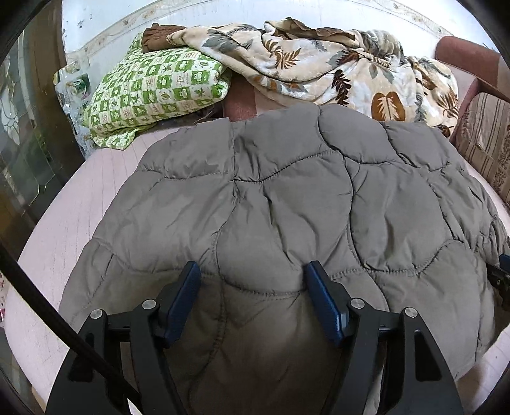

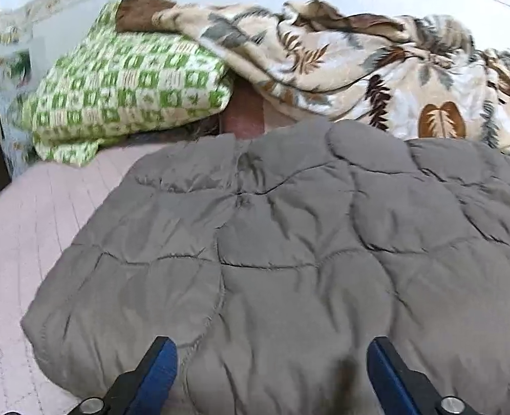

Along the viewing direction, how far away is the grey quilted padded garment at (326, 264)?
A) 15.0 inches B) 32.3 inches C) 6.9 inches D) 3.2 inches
C) 6.9 inches
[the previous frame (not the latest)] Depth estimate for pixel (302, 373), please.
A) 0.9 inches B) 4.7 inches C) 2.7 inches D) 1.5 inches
C) 2.7 inches
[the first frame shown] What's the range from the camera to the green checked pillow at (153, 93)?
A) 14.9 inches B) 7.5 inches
A) 14.9 inches
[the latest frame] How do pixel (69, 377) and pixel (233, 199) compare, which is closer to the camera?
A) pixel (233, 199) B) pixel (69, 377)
B) pixel (69, 377)
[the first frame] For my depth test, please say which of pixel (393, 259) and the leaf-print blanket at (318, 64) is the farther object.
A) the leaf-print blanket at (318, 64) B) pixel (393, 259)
A) the leaf-print blanket at (318, 64)
